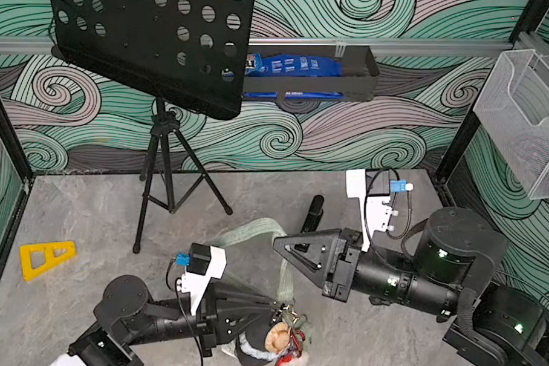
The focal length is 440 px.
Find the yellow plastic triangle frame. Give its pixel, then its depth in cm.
(40, 258), 103.7 cm
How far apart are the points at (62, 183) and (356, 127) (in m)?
0.812
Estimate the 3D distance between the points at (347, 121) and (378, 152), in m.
0.149
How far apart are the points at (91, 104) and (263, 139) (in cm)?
45.9
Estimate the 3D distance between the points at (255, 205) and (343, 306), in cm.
33.8
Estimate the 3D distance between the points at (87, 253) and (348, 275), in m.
0.743
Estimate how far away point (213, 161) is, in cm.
124.7
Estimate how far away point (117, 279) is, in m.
0.556
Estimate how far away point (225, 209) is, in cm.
113.4
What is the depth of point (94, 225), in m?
1.114
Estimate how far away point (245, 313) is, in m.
0.599
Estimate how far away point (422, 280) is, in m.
0.462
